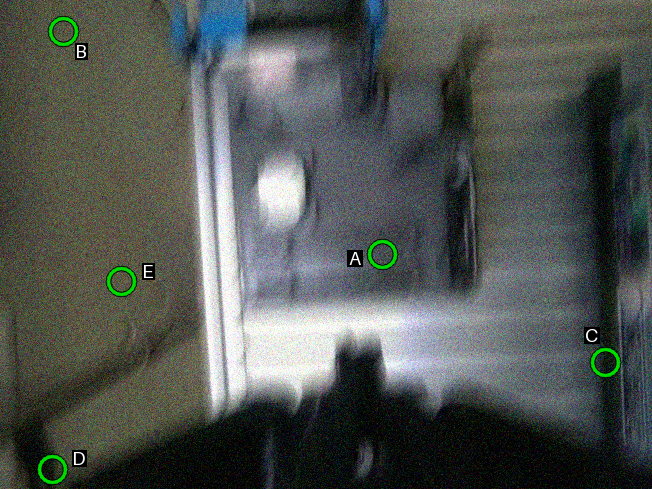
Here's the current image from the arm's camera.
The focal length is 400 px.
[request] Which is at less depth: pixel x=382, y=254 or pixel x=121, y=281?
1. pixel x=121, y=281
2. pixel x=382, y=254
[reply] 2
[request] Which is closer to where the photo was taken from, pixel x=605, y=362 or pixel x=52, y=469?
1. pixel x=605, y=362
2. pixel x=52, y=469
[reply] 1
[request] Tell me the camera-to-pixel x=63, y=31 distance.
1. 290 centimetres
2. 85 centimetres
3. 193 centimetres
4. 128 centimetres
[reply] 4
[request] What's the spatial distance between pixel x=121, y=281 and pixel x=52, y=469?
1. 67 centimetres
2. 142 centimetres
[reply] 1
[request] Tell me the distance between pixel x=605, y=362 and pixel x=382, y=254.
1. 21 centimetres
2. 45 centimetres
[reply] 1
